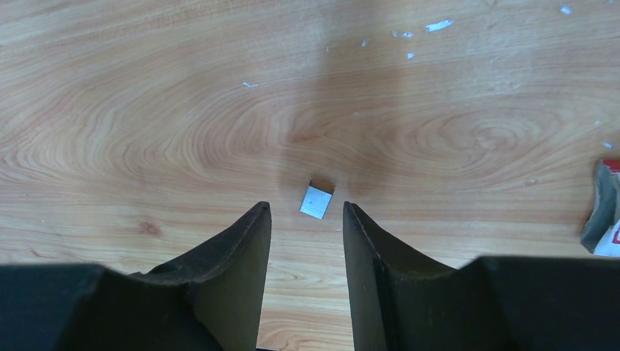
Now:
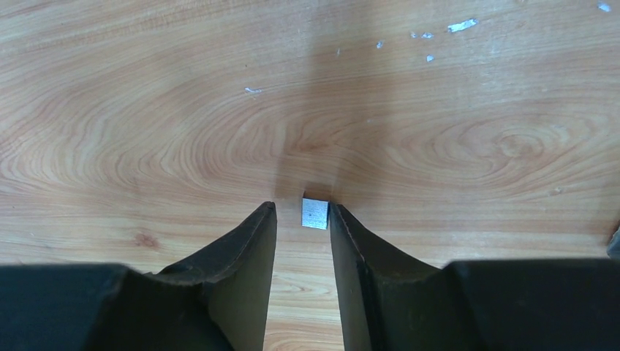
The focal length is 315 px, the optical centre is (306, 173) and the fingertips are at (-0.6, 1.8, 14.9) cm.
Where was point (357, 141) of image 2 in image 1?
[346, 133]
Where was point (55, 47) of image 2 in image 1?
[72, 43]
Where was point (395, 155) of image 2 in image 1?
[381, 146]
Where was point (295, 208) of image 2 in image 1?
[290, 197]
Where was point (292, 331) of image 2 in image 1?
[286, 320]
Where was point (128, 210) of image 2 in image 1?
[133, 198]
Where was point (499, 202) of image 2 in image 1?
[479, 192]
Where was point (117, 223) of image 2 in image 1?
[123, 211]
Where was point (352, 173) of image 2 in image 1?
[340, 163]
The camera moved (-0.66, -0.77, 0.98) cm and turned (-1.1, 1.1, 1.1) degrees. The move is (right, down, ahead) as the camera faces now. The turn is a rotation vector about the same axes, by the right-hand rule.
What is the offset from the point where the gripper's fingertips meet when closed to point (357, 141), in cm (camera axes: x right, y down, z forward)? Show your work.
In image 1: (346, 133)
Lens distortion: small
Without the rotation = (346, 133) rotated by (1.1, -1.1, -1.1) degrees = (339, 126)
Parallax in x = 339 - 357 = -18 px
Pixels from centre = 339 - 306 = 33 px
Depth = (focal length * move right - pixels from centre * move ahead) / parallax = (315 * (-0.66) - 33 * 0.98) / (-18) = (-207.9 - 32.34) / (-18) = -240.24 / (-18) = 13.3 cm
Right of the camera = (x - centre x) * depth / focal length = (357 - 306) * 13.3 / 315 = 2.2 cm
Down from the camera = (y - centre y) * depth / focal length = (141 - 173) * 13.3 / 315 = -1.4 cm
From the fingertips = (right, down, depth) - fingertips = (2.2, -1.4, 13.3) - (-0.6, 1.8, 14.9) = (2.8, -3.2, -1.6) cm
Between the fingers? no
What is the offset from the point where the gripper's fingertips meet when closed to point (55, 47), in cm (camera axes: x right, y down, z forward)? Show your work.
In image 1: (72, 43)
Lens distortion: small
Without the rotation = (72, 43) rotated by (1.1, -1.1, -1.1) degrees = (58, 39)
Parallax in y = 39 - 47 = -8 px, too small to triangulate
Depth by eye: about 13.9 cm
Right of the camera: about -11.2 cm
Down from the camera: about -5.7 cm
From the fingertips = (right, down, depth) - fingertips = (-11.2, -5.7, 13.9) - (-0.6, 1.8, 14.9) = (-10.6, -7.5, -1.0) cm
Between the fingers? no
